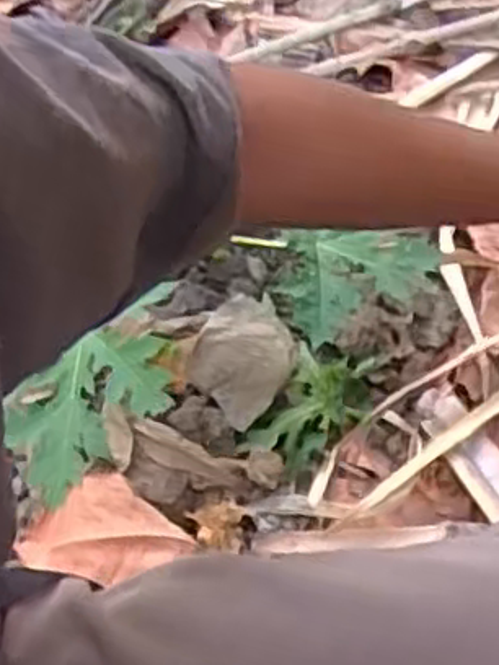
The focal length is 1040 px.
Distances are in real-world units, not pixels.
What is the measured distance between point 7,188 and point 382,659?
8.96 inches

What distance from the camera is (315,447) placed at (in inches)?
35.55

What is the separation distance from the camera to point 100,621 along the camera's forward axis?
1.560 feet

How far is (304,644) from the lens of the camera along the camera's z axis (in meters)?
0.420

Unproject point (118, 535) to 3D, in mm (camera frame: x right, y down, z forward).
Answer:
(-104, 161, 816)

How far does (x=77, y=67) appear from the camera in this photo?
0.372 m

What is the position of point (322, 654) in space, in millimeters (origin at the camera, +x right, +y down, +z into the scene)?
(29, 130, 415)

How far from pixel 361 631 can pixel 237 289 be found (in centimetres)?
53.6

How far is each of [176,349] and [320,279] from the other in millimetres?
173

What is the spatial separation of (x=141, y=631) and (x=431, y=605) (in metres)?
0.138

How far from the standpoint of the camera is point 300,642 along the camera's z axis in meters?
0.421

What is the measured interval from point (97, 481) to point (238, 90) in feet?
1.469

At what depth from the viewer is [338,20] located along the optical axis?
1.251 metres

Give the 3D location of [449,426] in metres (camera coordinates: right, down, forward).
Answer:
(0.178, 0.084, 0.921)

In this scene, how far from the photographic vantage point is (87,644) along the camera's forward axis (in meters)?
0.473

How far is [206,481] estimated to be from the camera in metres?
0.860

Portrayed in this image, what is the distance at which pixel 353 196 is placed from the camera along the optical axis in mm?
516
